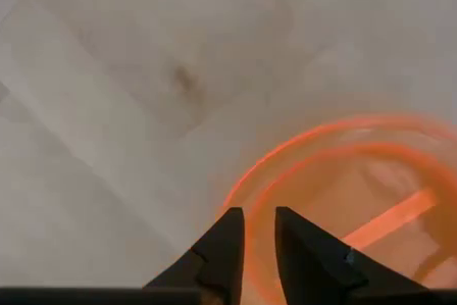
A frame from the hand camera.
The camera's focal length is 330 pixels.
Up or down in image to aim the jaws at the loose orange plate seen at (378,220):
down
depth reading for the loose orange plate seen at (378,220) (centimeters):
17
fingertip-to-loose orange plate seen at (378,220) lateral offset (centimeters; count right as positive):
+7
